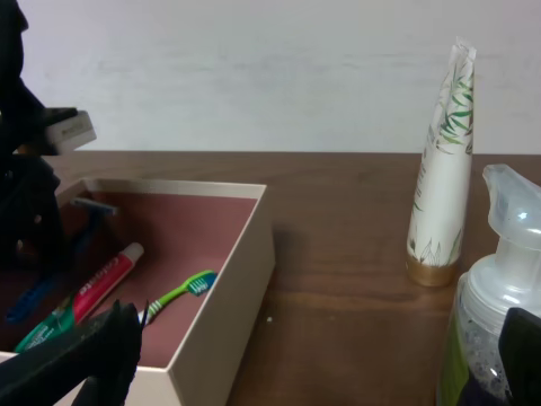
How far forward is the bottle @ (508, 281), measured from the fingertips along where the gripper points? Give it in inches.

Approximately 2.4 inches

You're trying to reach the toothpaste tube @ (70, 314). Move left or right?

Left

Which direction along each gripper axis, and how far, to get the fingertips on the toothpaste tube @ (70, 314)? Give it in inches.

Left: 8.2 inches, then down: 5.5 inches, then forward: 6.4 inches

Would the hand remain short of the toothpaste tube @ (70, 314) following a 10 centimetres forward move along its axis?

Yep

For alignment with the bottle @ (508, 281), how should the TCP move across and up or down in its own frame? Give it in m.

Right: 0.084 metres, then down: 0.028 metres

